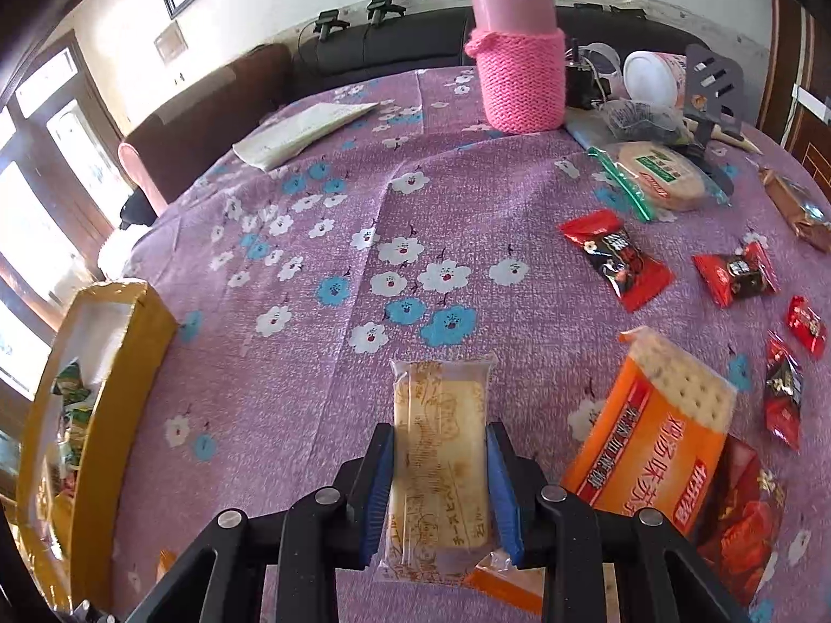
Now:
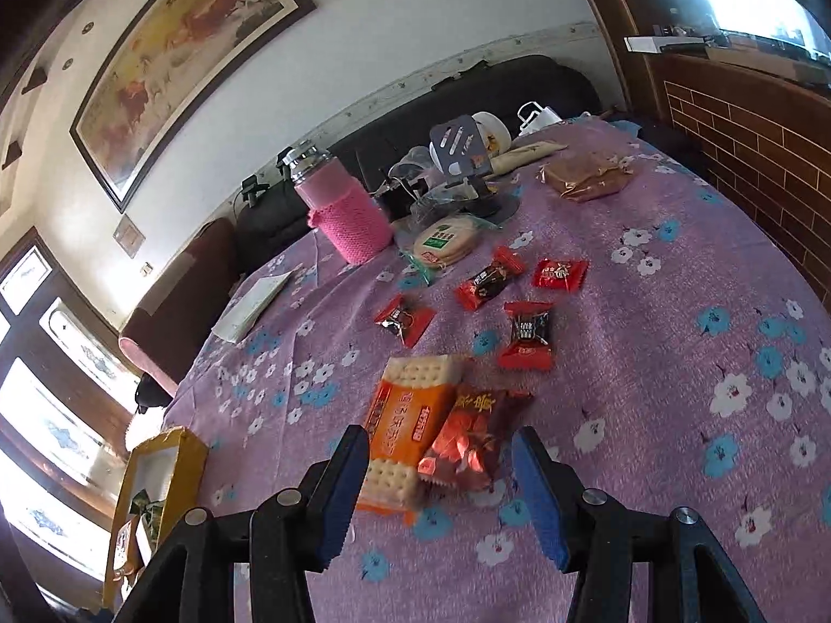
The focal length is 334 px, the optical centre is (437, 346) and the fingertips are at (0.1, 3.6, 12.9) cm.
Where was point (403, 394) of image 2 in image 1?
[669, 418]
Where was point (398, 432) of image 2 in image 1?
[654, 493]
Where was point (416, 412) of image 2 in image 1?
[686, 467]
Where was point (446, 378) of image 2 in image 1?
[726, 423]
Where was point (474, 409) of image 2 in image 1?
[775, 503]
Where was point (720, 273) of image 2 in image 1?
out of view
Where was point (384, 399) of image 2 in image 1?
[637, 410]
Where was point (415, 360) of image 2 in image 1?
[683, 359]
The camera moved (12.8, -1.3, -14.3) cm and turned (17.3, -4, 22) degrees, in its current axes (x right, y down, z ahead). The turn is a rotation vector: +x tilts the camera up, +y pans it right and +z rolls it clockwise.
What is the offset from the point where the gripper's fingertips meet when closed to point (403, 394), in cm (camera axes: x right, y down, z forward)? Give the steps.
Same point in image 1: (669, 418)
Lens distortion: too large to triangulate
Depth by eye ≈ 22.9 cm
Right of the camera = (x - centre x) × depth / focal length = (403 - 437) × 22.9 / 334 = -2.3 cm
Down from the camera = (y - centre y) × depth / focal length = (394 - 346) × 22.9 / 334 = 3.3 cm
Offset = (right, down, depth) - fingertips = (-2.3, 3.3, 22.9) - (0.1, 3.6, 12.9) = (-2.4, -0.3, 10.0) cm
Between the fingers? no
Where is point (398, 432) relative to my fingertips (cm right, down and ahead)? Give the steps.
Same point in image 1: (654, 493)
Lens distortion: too large to triangulate
Depth by eye ≈ 21.1 cm
Right of the camera ≈ -2.6 cm
Down from the camera ≈ 5.5 cm
Offset = (right, down, depth) - fingertips = (-2.6, 5.5, 21.1) - (0.1, 3.6, 12.9) = (-2.7, 1.9, 8.2) cm
Between the fingers? no
